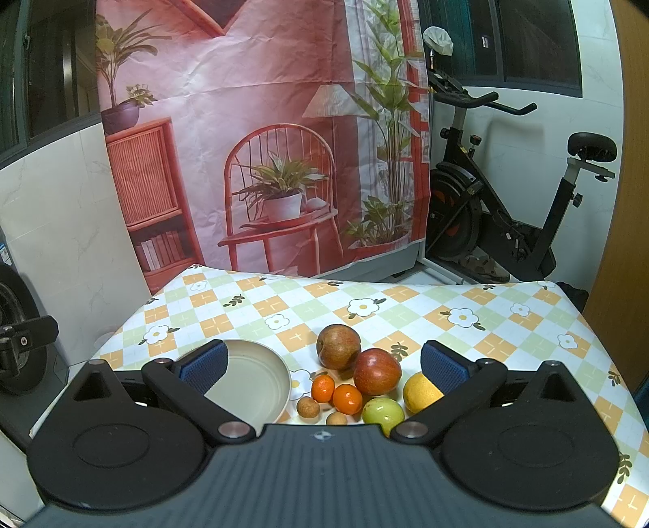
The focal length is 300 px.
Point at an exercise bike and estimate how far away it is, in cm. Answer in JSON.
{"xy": [460, 226], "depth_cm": 133.0}
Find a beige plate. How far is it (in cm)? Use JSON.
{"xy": [253, 389], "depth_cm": 38.3}
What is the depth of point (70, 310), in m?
1.002
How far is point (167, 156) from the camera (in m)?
0.763
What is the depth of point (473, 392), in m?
0.069
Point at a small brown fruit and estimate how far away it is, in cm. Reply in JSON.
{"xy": [339, 341], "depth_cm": 39.1}
